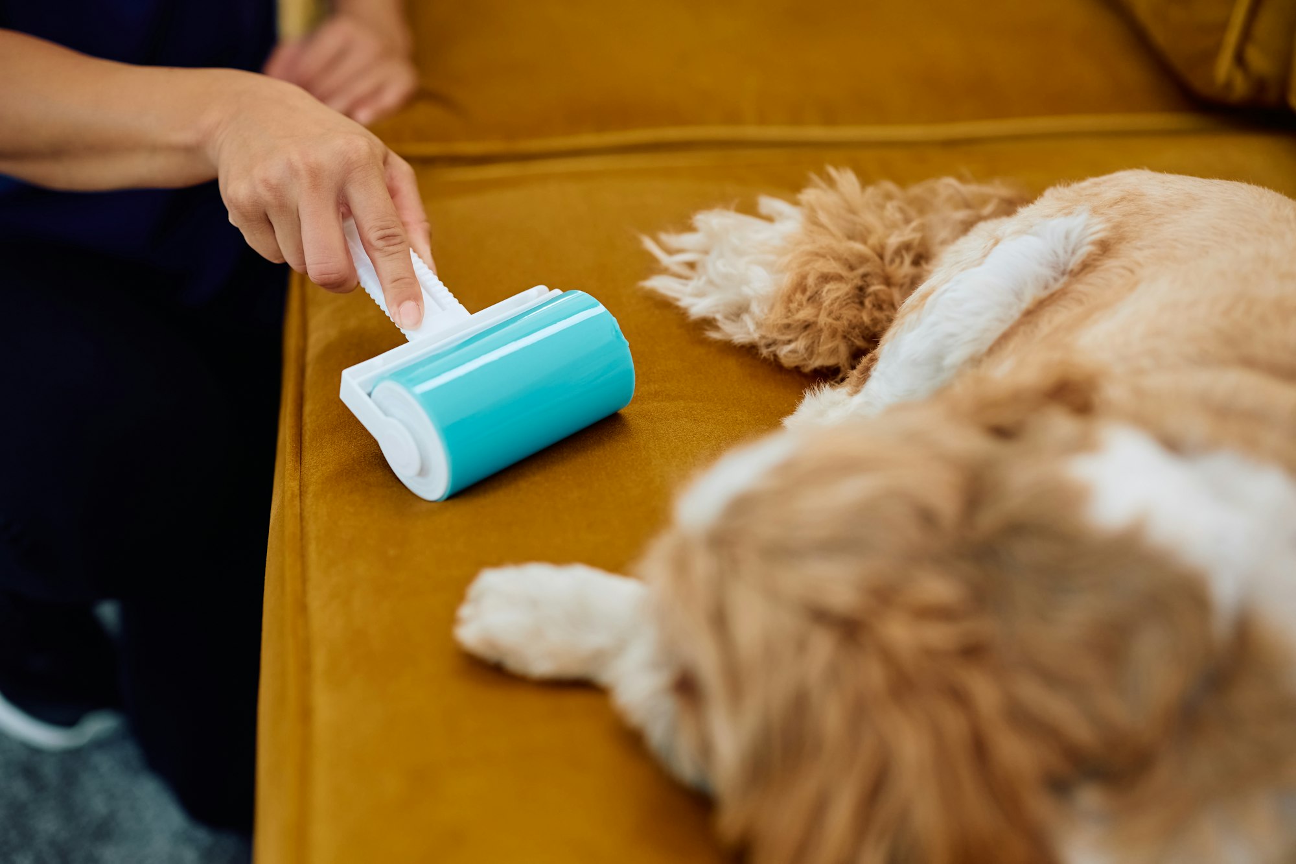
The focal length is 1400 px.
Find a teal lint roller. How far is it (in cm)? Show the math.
Position in the image: (485, 380)
Endpoints: (347, 406), (627, 352)
Apparent size = √((627 - 347)² + (406 - 352)²) = 285 px
Actual size ≈ 12.5 cm
Distance from the camera = focal length × actual size / apparent size = 1400 × 12.5 / 285 = 61.4 cm
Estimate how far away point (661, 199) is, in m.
0.848
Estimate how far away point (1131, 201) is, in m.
0.679
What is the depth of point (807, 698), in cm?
45.4
